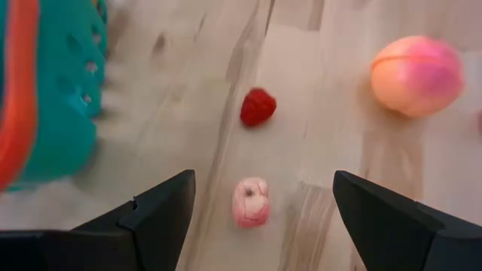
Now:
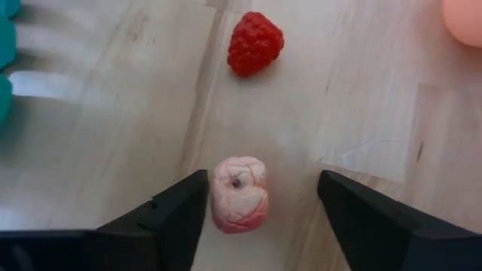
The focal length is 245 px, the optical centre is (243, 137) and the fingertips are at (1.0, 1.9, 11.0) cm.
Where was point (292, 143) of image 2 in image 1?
[283, 170]
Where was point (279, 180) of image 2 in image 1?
[274, 196]
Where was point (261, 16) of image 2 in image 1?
[262, 90]
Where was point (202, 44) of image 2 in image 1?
[222, 105]
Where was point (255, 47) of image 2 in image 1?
[259, 109]
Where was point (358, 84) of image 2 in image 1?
[324, 132]
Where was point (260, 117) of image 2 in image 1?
[262, 153]
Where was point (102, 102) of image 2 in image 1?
[152, 143]
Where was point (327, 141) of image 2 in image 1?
[305, 169]
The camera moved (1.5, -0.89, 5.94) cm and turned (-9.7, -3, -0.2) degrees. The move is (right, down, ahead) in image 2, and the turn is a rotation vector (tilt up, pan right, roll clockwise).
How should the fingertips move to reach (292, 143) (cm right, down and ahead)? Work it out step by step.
Match in image 1: (283, 170)
Lens distortion: small
With the camera's turn undone = (283, 170) rotated by (9.7, 3, 0.2) degrees = (296, 129)
Disparity in y = 129 - 143 = -14 px
Pixels from centre = 129 - 137 = -8 px
Depth = (focal length * move down - pixels from centre * move ahead) / disparity = (245 * (-0.89) - (-8) * 5.94) / (-14) = (-218.05 - (-47.52)) / (-14) = -170.53 / (-14) = 12.2 cm
Right of the camera = (x - centre x) * depth / focal length = (292 - 243) * 12.2 / 245 = 2.4 cm
Down from the camera = (y - centre y) * depth / focal length = (143 - 137) * 12.2 / 245 = 0.3 cm
From the fingertips = (right, down, depth) - fingertips = (2.4, 0.3, 12.2) - (1.0, 1.9, 11.0) = (1.4, -1.6, 1.2) cm
Between the fingers? no
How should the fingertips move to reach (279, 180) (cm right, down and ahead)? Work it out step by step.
Match in image 1: (274, 196)
Lens distortion: small
With the camera's turn undone = (274, 196) rotated by (9.7, 3, 0.2) degrees = (286, 154)
Disparity in y = 154 - 180 = -26 px
Pixels from centre = 154 - 137 = 17 px
Depth = (focal length * move down - pixels from centre * move ahead) / disparity = (245 * (-0.89) - 17 * 5.94) / (-26) = (-218.05 - 100.98) / (-26) = -319.03 / (-26) = 12.3 cm
Right of the camera = (x - centre x) * depth / focal length = (279 - 243) * 12.3 / 245 = 1.8 cm
Down from the camera = (y - centre y) * depth / focal length = (180 - 137) * 12.3 / 245 = 2.2 cm
From the fingertips = (right, down, depth) - fingertips = (1.8, 2.2, 12.3) - (1.0, 1.9, 11.0) = (0.8, 0.3, 1.3) cm
Between the fingers? maybe
